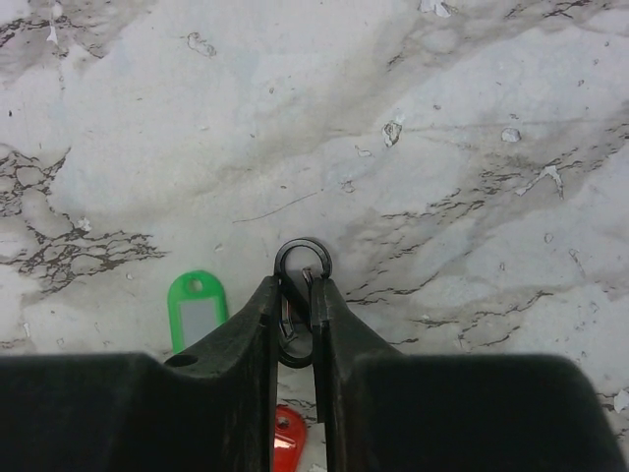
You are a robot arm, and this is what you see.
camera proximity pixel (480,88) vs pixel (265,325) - Pixel (265,325).
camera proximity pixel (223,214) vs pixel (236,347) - Pixel (236,347).
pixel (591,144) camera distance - 13.3 cm.
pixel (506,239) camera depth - 14.1 cm.
